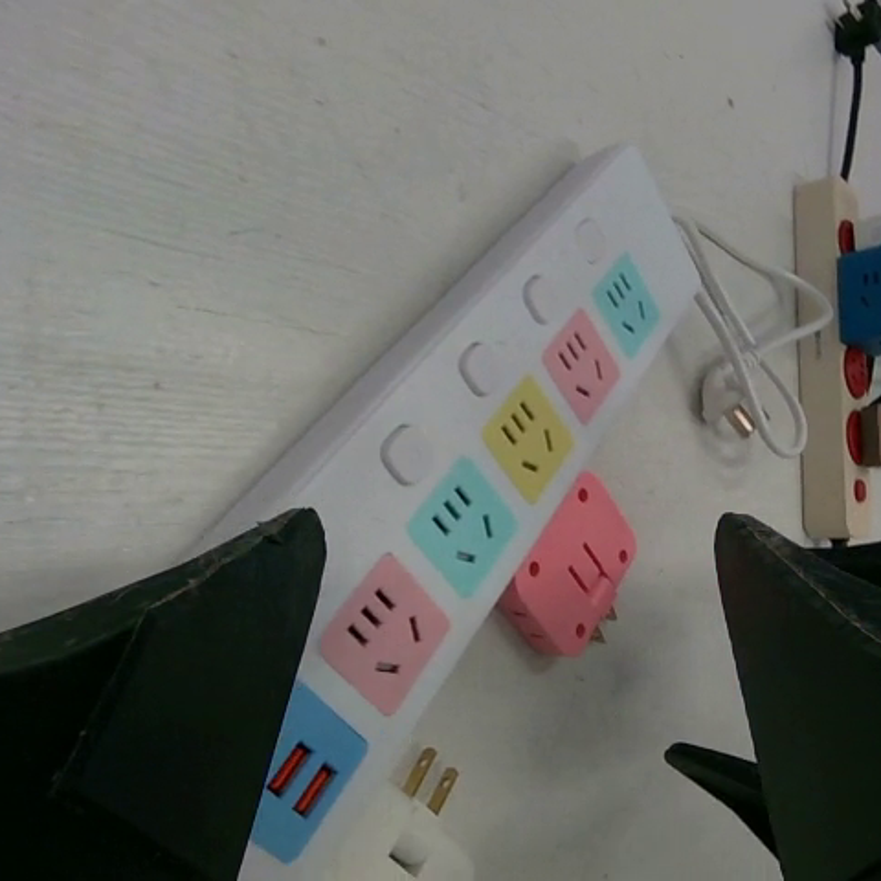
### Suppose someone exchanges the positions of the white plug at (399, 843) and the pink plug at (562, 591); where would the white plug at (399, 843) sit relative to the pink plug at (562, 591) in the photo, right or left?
right

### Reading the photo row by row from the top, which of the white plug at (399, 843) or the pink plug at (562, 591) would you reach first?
the pink plug

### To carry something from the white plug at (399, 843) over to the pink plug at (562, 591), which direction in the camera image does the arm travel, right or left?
right

